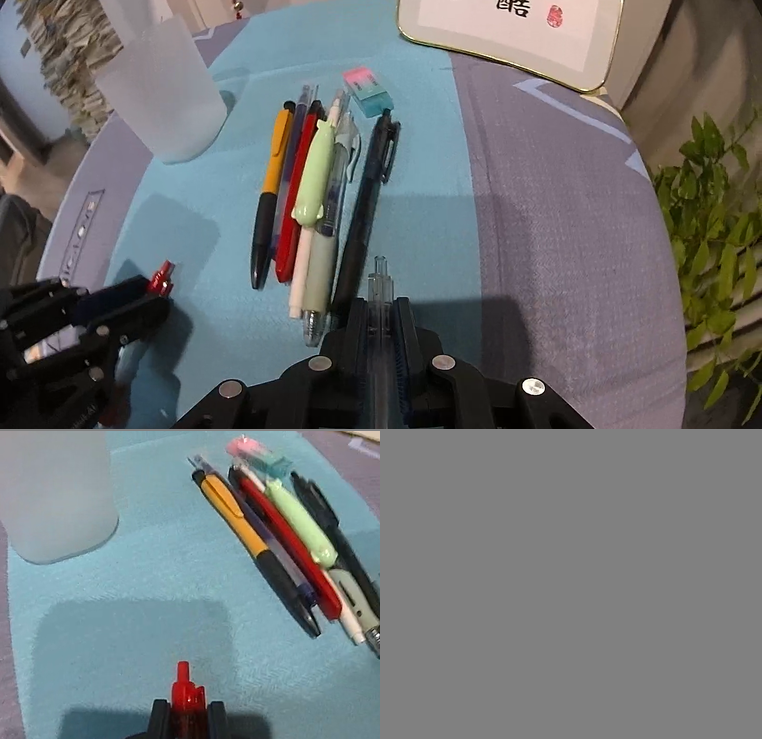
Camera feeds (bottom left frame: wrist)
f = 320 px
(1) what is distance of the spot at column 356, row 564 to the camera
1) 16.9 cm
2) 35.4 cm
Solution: 1
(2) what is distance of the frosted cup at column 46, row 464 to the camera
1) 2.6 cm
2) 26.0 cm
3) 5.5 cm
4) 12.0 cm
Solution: 4
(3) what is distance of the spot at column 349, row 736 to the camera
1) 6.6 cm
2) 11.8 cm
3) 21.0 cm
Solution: 2
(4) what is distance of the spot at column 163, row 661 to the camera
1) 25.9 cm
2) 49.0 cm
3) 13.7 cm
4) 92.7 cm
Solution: 3
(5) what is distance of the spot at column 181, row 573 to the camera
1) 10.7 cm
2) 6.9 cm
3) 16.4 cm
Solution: 3
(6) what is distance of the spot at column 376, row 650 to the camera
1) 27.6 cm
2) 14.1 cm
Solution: 2
